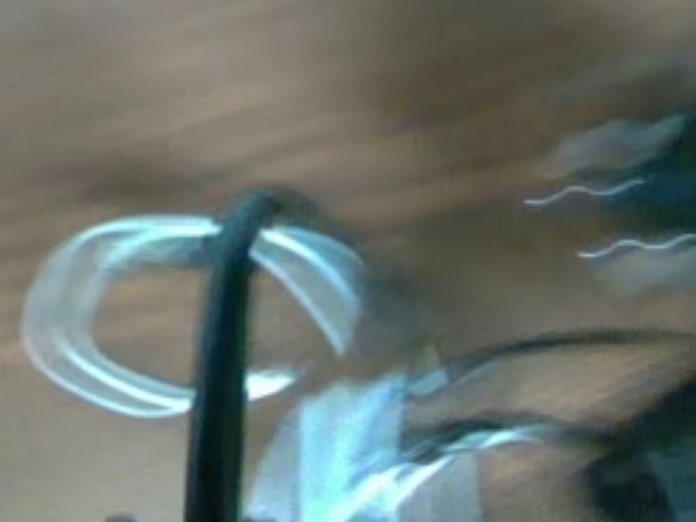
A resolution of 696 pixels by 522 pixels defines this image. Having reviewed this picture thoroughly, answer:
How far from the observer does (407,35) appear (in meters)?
0.441

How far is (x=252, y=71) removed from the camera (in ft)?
1.339

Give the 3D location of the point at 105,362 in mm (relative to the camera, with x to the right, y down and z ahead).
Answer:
(-95, 40, 349)

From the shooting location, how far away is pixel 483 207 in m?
0.427

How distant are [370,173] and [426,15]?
0.090m

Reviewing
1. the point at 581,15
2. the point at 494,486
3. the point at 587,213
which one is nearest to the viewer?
the point at 494,486

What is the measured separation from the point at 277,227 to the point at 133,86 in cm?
8.7

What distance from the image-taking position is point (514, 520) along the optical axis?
1.168ft

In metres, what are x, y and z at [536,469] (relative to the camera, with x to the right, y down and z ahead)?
(0.069, 0.078, 0.362)

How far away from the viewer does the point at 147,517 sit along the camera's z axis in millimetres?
339

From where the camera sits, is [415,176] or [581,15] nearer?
[415,176]

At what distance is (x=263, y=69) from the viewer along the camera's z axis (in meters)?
0.411

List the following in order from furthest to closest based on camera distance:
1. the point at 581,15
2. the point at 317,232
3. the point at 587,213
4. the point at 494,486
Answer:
the point at 581,15
the point at 587,213
the point at 317,232
the point at 494,486

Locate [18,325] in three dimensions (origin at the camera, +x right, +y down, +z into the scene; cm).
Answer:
(-12.8, 2.5, 34.1)

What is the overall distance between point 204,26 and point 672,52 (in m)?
0.239

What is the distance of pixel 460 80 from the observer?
44.3 cm

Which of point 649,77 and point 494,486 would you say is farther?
point 649,77

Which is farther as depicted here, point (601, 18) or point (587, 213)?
point (601, 18)

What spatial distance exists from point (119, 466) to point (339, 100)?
189 millimetres

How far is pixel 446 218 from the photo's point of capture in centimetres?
41.8

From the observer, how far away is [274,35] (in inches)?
16.44

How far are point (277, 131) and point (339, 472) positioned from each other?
0.499 feet

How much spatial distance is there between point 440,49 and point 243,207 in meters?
0.130
